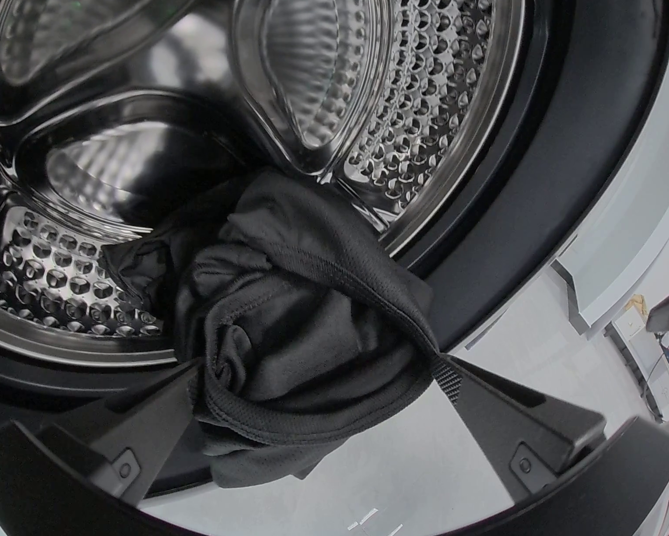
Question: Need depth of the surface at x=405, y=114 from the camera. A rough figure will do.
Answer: 10 inches

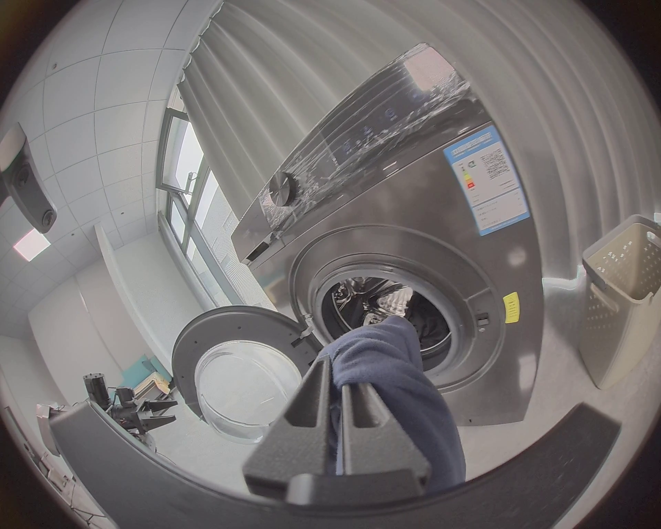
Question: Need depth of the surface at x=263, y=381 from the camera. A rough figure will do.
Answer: 15 inches

